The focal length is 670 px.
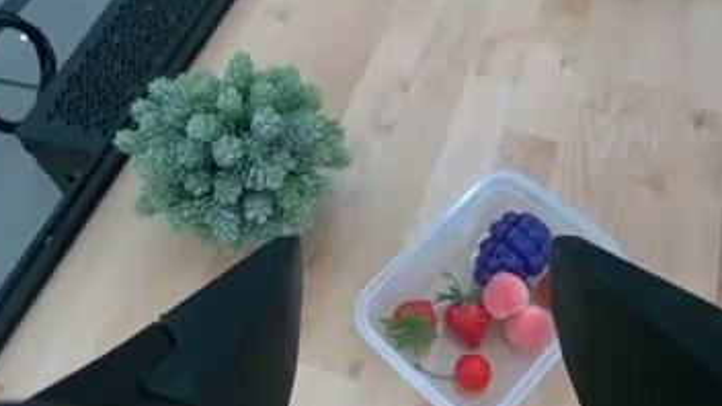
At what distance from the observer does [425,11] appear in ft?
2.185

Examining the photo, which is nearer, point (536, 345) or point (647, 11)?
point (536, 345)

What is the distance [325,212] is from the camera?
0.550m

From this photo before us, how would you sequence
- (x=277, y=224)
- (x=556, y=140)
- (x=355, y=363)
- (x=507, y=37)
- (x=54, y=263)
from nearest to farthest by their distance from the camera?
(x=277, y=224), (x=355, y=363), (x=54, y=263), (x=556, y=140), (x=507, y=37)

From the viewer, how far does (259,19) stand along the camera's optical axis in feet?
2.178

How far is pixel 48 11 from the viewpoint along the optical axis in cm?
189.3

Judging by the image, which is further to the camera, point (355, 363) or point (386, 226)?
point (386, 226)

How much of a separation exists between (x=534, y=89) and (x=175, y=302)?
36.6cm

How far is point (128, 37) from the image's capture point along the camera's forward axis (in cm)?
103.4

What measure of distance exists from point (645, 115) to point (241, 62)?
0.366m

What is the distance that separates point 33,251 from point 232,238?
0.621ft

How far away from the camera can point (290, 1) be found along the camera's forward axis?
0.675 m

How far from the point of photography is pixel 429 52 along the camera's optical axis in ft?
2.092

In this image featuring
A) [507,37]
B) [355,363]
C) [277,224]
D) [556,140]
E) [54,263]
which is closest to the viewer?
[277,224]

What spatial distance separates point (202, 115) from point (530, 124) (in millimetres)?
302

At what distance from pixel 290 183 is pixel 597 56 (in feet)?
1.166

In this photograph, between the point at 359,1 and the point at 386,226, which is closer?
the point at 386,226

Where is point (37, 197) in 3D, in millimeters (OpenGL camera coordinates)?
(-756, 13, -1561)

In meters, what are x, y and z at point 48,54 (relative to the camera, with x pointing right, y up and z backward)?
(-0.802, 0.382, -1.684)

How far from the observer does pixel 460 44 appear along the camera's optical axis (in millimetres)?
642

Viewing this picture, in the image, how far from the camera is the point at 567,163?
56.7 centimetres

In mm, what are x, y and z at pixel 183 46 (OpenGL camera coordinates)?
(-170, 151, -629)

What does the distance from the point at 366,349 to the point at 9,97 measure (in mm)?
1573
